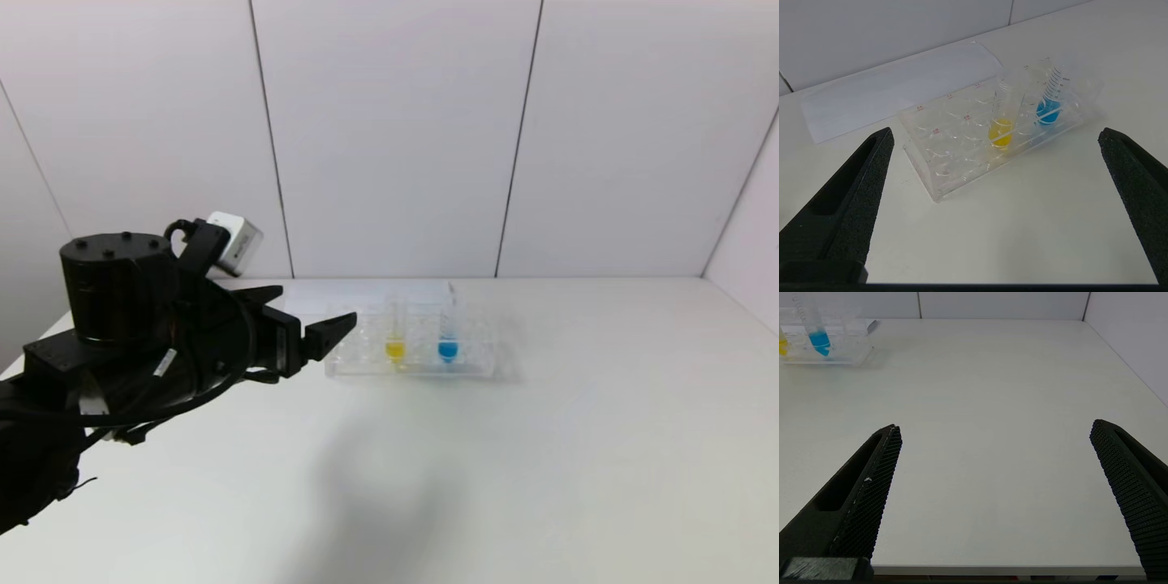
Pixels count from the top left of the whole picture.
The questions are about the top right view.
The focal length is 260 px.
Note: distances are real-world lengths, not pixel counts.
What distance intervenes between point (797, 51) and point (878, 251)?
285 mm

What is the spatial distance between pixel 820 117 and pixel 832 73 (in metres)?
0.085

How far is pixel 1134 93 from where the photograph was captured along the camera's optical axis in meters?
0.422

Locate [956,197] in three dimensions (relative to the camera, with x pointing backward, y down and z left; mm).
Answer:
(-304, 59, 20)

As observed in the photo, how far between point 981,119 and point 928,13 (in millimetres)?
232

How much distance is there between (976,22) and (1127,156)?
44.3 centimetres

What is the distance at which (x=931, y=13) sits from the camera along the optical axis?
412mm

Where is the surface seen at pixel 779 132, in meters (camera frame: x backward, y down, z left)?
(-0.341, -0.018, 0.255)

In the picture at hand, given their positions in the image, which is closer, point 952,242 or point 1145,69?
point 952,242

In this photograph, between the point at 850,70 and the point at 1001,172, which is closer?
the point at 1001,172

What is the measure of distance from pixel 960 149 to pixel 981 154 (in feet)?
0.207

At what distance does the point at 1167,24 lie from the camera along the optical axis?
556 mm

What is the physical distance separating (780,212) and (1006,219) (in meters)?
0.247

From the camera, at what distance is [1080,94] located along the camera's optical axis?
413mm

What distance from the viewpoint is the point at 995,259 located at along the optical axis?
267 mm

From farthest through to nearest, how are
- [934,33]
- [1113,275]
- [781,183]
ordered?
[934,33], [781,183], [1113,275]

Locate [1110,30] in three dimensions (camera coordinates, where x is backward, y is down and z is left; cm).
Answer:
(-52.8, -23.6, -28.1)

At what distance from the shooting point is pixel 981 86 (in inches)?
12.10

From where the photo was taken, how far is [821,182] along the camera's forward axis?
30.6 cm

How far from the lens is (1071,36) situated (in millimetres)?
506

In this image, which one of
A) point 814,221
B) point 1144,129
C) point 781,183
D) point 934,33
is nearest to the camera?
point 814,221

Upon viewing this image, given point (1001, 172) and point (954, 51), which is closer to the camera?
point (1001, 172)

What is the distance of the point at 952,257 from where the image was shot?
266 millimetres
